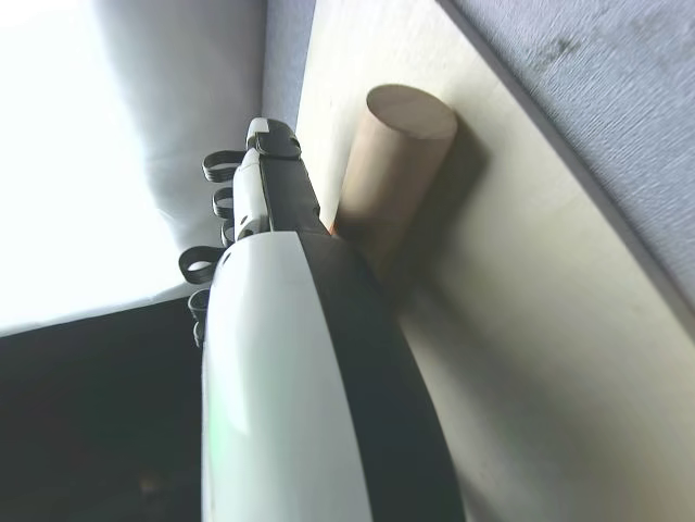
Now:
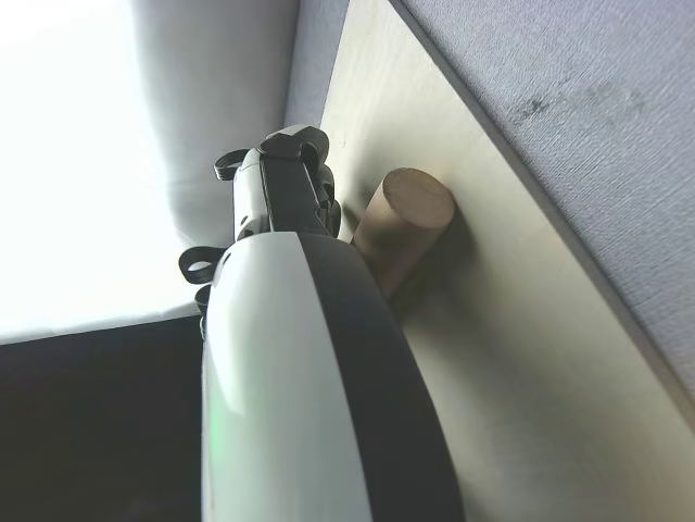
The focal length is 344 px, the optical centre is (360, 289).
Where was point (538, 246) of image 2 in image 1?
[566, 218]
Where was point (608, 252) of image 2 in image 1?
[654, 224]
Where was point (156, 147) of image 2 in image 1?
[125, 120]
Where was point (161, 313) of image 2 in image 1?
[151, 298]
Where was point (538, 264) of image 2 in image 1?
[566, 239]
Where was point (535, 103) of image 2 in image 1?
[563, 43]
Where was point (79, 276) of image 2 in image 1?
[60, 265]
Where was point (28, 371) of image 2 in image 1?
[20, 365]
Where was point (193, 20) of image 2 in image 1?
out of view
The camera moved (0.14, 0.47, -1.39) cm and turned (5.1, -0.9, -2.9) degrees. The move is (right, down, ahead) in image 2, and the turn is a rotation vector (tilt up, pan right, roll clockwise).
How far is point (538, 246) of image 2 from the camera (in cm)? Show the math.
In image 1: (566, 218)
Lens distortion: small
With the camera's turn undone = (566, 218) rotated by (-5.1, 0.9, 2.9) degrees = (573, 259)
Disparity in x = 573 - 538 = 35 px
Pixels from centre = 573 - 360 = 213 px
Depth = (focal length * move right - pixels from centre * move ahead) / disparity = (344 * 0.14 - 213 * (-1.39)) / 35 = (48.16 - (-296.07)) / 35 = 344.23 / 35 = 9.8 cm
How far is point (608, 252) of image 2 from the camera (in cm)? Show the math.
In image 1: (654, 224)
Lens distortion: too large to triangulate
Depth by eye ~ 8.2 cm
